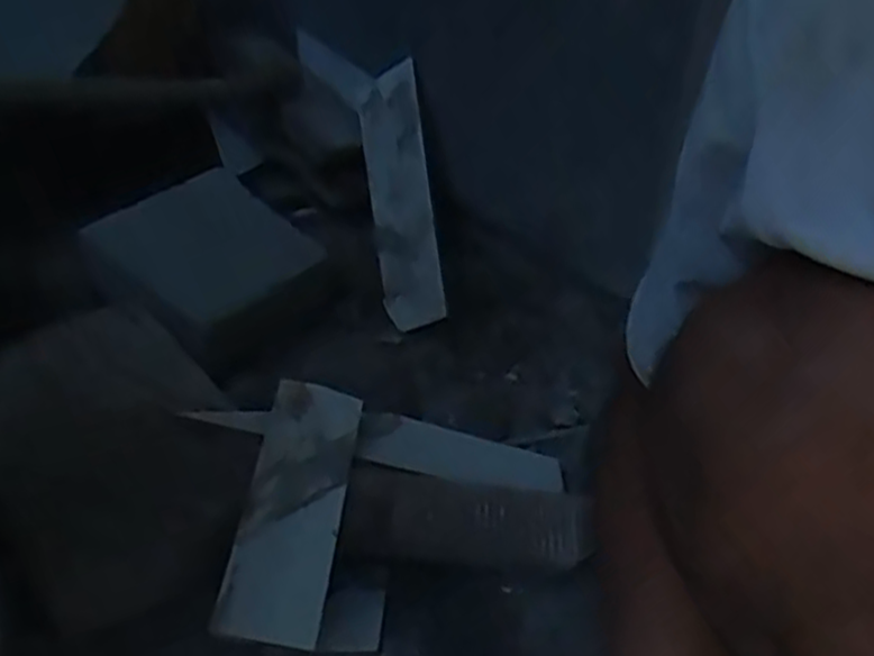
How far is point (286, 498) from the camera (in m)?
0.67
